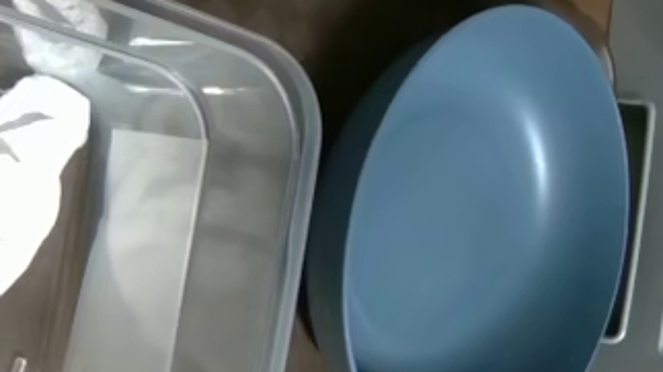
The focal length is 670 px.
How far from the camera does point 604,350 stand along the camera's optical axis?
39.9 cm

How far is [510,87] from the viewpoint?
318mm

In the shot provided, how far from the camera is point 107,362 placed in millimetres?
185

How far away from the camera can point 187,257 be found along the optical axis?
164mm

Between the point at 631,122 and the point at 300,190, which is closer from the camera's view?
the point at 300,190

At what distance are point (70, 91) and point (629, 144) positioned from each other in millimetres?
322

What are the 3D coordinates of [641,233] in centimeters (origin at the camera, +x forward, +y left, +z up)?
(38.7, -18.6, -2.8)

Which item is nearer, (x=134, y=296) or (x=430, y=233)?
(x=134, y=296)

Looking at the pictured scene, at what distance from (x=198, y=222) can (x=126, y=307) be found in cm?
3.7

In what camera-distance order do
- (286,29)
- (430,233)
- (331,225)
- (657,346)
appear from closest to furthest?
1. (331,225)
2. (286,29)
3. (430,233)
4. (657,346)

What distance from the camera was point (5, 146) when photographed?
18.4 cm

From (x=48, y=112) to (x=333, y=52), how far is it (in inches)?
4.52

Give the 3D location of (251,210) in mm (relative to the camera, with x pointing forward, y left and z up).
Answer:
(151, 18, -6)

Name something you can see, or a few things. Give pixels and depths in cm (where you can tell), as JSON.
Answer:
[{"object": "clear tub", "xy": [278, 101]}, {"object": "blue plate", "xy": [479, 235], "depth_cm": 33.7}]

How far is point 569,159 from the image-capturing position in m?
0.341

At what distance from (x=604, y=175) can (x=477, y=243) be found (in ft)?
0.250

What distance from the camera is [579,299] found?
1.132 ft

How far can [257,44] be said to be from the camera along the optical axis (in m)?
0.136
